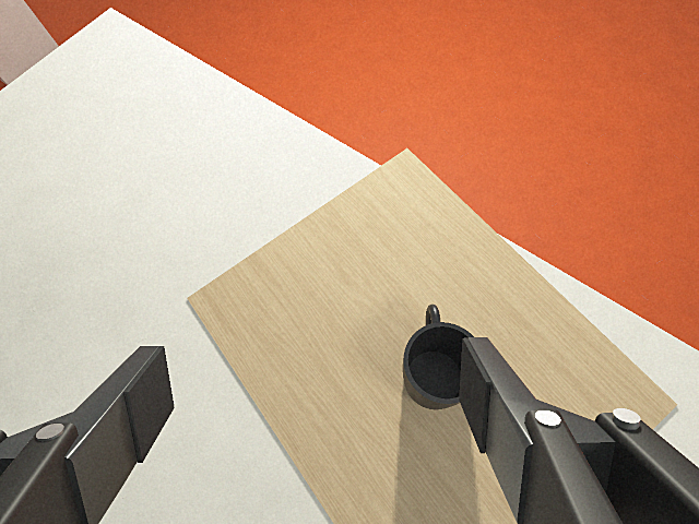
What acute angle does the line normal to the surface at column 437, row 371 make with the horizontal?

90 deg.

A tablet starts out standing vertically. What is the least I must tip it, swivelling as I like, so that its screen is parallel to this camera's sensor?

66 deg.

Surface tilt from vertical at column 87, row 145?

90 deg.

